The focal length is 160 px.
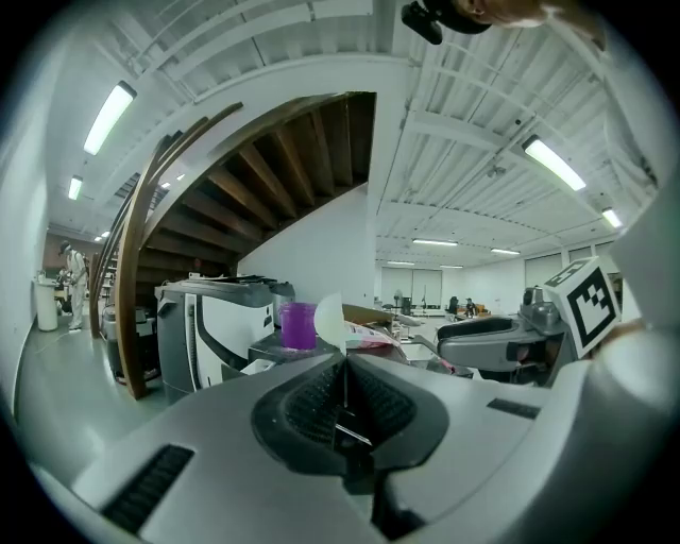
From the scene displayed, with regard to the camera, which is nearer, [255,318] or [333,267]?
[255,318]

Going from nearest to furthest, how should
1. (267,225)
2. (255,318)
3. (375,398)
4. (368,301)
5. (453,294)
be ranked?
(375,398)
(255,318)
(267,225)
(368,301)
(453,294)

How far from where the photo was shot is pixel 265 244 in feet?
6.58

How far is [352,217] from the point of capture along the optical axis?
6.576ft

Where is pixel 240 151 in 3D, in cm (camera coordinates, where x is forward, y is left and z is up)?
(81.6, 67.3, 82.4)

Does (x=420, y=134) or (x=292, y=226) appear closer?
(x=420, y=134)

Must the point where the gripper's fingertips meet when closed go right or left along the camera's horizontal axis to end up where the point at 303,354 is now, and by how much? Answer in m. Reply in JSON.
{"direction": "left", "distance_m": 0.145}

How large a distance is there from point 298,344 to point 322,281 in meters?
1.41

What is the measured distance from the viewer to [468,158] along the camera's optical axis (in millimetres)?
1334

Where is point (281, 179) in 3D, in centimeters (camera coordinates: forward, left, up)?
(137.6, 58.6, 92.8)

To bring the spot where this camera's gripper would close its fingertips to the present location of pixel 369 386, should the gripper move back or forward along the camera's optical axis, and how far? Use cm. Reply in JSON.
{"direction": "back", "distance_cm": 2.9}

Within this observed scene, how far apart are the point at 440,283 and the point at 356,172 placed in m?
4.29

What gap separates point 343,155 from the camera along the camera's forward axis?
1.41 metres

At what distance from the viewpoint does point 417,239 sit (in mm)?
3399

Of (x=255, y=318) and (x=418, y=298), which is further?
(x=418, y=298)

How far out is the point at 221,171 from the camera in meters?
0.91

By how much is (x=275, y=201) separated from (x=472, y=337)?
5.952 ft

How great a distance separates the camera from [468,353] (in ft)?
0.40

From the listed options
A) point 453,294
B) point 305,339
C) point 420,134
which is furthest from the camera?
point 453,294

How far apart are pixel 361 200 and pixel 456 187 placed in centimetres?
143.4

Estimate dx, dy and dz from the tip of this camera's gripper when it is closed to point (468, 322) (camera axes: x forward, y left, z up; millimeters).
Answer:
(58, -151, -7)

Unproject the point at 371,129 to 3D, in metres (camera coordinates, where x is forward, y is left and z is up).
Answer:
(1.196, -0.279, 1.368)

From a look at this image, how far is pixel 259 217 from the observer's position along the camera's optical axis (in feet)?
5.08

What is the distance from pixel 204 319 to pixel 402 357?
3.003 feet

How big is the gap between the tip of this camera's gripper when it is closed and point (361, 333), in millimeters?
575

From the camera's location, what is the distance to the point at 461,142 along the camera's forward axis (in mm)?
1158

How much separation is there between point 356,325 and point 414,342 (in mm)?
1177
